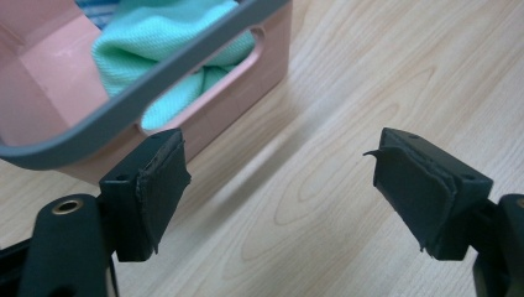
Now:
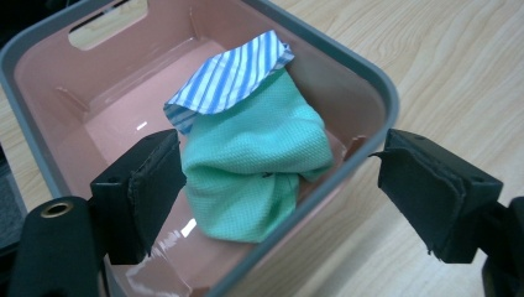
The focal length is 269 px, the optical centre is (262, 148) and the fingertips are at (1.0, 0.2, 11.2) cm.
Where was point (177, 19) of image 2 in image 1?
out of view
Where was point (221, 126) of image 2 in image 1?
[135, 11]
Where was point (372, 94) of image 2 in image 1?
out of view
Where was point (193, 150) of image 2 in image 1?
[104, 32]
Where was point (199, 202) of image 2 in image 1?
[114, 89]
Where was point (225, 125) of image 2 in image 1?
[139, 10]
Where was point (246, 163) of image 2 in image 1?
[160, 44]
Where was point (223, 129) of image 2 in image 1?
[135, 13]
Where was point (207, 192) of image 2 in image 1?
[122, 79]
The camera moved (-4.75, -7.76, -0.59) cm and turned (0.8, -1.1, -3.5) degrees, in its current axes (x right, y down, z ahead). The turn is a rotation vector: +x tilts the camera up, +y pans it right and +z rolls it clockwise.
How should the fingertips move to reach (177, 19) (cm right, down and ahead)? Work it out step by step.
Same point in image 1: out of view, so can't triangulate
Depth ~ 30.2 cm
Right of the camera = (x - centre x) * depth / focal length = (177 - 262) * 30.2 / 269 = -9.5 cm
Down from the camera = (y - centre y) * depth / focal length = (19 - 148) * 30.2 / 269 = -14.5 cm
From the fingertips = (right, down, depth) - fingertips = (-9.5, -14.5, 30.2) - (1.0, 0.2, 11.2) = (-10.5, -14.7, 19.0) cm
Would closing now pinch that exact spot? no
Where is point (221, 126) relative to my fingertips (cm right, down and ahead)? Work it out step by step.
Same point in image 1: (135, 11)
Lens distortion: small
Without the rotation = (135, 11) rotated by (-0.8, 1.1, 3.5) degrees = (150, 10)
Shift in y = 10 - 126 = -116 px
Pixels from centre = 10 - 148 = -138 px
Depth = (focal length * move down - pixels from centre * move ahead) / shift = (269 * (-7.76) - (-138) * (-0.59)) / (-116) = (-2087.44 - 81.42) / (-116) = -2168.86 / (-116) = 18.7 cm
Right of the camera = (x - centre x) * depth / focal length = (221 - 262) * 18.7 / 269 = -2.9 cm
Down from the camera = (y - centre y) * depth / focal length = (126 - 148) * 18.7 / 269 = -1.5 cm
From the fingertips = (right, down, depth) - fingertips = (-2.9, -1.5, 18.7) - (1.0, 0.2, 11.2) = (-3.9, -1.7, 7.5) cm
Would closing now pinch that exact spot? no
